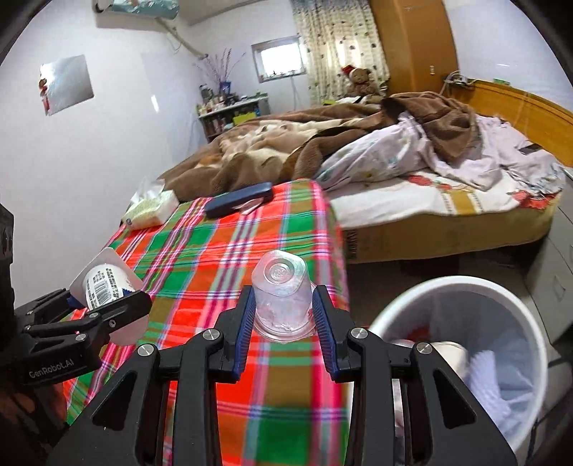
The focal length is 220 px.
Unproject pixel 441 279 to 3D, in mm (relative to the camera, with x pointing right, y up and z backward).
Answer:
(182, -47, -199)

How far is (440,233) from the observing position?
499 millimetres

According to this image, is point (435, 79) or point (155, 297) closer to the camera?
point (155, 297)

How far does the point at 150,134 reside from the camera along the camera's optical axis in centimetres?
141.7

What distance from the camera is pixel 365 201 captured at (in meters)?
0.564

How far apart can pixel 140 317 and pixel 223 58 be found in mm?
2884

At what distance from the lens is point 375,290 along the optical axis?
2.144 feet

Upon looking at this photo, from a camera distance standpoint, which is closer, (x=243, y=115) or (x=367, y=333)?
(x=367, y=333)

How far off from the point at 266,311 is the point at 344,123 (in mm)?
1072

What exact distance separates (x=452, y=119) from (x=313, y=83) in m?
1.910

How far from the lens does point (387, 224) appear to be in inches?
20.56

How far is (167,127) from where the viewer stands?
1.602 metres

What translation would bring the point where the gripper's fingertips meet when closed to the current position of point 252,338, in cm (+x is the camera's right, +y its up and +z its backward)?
(-3.1, -6.8, -8.2)

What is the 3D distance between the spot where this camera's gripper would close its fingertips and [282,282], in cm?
1.0

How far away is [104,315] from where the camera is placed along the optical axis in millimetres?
95

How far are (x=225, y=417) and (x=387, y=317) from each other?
181 mm

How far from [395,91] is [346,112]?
3.933 feet

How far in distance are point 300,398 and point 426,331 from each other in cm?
19.3

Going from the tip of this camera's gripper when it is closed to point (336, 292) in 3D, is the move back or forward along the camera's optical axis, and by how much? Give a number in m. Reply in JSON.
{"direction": "forward", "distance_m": 0.112}

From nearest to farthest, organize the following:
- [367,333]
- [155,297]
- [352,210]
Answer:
[367,333], [155,297], [352,210]

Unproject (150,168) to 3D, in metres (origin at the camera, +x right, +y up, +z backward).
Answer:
(-1.021, 0.544, -1.446)

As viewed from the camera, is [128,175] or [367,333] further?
[128,175]

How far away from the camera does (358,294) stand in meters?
0.656

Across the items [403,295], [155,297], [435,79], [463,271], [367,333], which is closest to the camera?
[367,333]

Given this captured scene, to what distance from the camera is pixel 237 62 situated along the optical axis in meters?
1.956

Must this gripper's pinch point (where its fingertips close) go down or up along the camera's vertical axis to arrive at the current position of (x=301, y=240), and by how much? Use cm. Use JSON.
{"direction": "up", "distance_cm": 3.3}

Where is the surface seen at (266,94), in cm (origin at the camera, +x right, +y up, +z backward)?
(-17.1, 170.1, -220.1)
